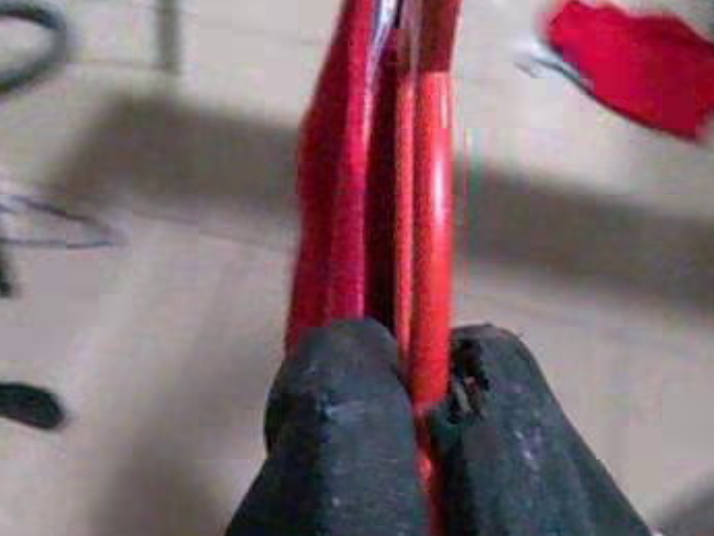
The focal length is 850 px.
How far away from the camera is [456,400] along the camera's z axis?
2.99 inches

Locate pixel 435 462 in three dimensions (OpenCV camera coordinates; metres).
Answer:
(0.007, 0.017, 0.073)

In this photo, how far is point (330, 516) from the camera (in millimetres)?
60

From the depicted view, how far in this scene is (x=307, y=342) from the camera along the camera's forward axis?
80 mm

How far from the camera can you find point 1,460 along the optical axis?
0.917 meters

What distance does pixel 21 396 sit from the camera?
94.0 cm

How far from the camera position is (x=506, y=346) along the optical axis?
0.081 m

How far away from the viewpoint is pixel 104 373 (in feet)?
3.297

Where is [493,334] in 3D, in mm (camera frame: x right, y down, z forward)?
(13, 7, 84)

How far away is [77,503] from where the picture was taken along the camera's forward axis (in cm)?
89.7

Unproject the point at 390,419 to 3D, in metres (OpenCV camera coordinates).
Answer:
(0.003, 0.013, 0.070)

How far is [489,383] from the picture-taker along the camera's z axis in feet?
0.245
